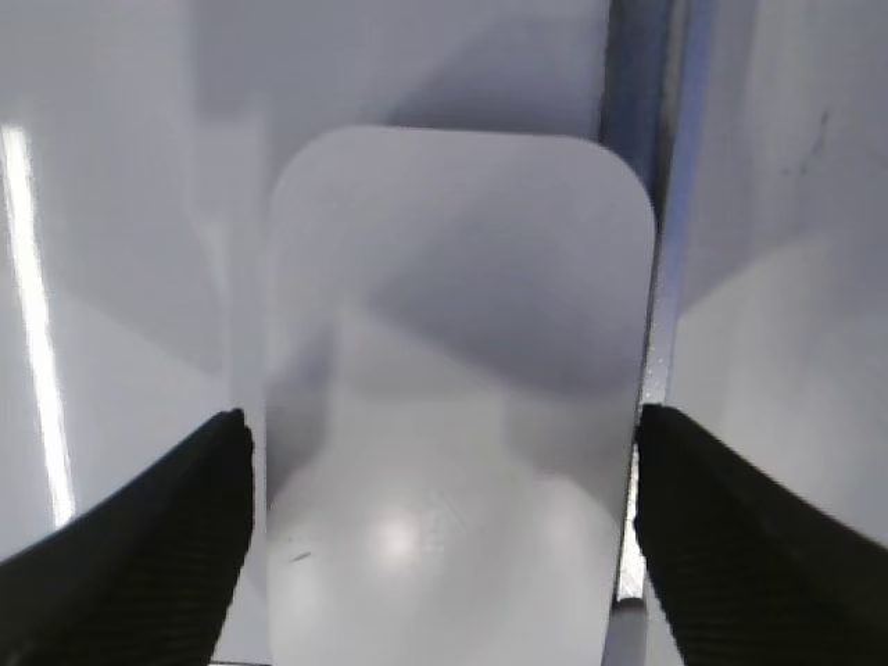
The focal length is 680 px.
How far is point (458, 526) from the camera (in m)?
0.117
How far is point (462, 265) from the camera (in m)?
0.108
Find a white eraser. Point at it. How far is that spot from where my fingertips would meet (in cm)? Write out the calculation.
Where the fingertips would meet: at (440, 450), depth ≈ 12.1 cm
White eraser: at (458, 415), depth ≈ 11.2 cm
Ahead = object depth − fingertip depth = 11.2 − 12.1 = -0.9 cm
Right of the fingertips ≈ 0.3 cm
Down from the fingertips ≈ -0.8 cm
Straight-line distance = √(ahead² + right² + down²) = √((-0.9)² + 0.3² + (-0.8)²) = 1.2 cm
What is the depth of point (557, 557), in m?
0.118
